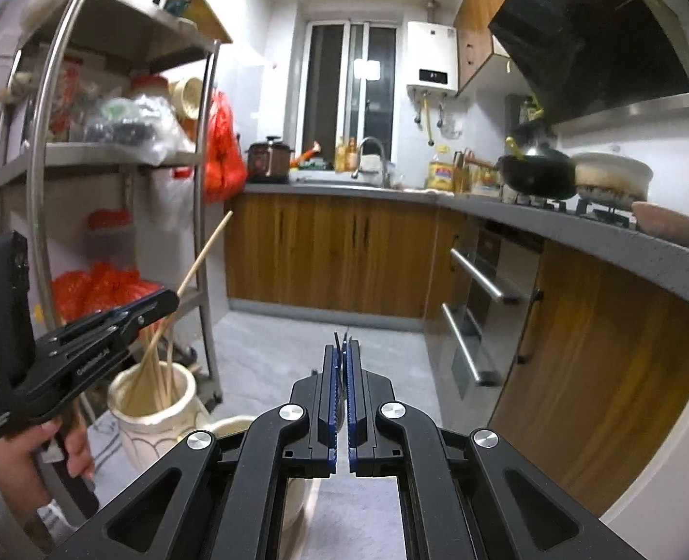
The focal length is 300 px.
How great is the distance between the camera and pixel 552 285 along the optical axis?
41.7cm

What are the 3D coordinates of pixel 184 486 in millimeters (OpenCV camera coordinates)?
(-37, 47, 49)

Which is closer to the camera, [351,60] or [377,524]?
[377,524]

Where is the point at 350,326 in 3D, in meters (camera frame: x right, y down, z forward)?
(0.036, 0.276, 1.740)

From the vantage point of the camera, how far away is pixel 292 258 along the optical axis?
165.9 cm

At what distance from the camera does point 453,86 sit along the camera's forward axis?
5.194ft

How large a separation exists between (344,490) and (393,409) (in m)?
0.254

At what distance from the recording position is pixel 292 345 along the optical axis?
1508 mm

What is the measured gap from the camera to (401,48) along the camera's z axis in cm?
178.8

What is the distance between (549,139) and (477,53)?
1.972 feet

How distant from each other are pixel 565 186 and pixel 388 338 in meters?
1.190

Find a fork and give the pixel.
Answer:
(339, 347)

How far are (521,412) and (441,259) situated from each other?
992 millimetres

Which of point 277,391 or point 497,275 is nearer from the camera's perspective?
point 497,275

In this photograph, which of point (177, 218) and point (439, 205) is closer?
point (177, 218)

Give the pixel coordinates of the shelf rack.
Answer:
[42, 164]

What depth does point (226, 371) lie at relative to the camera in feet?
4.037

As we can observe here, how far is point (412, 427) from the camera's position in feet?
0.233

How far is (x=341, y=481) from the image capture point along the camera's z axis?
266mm
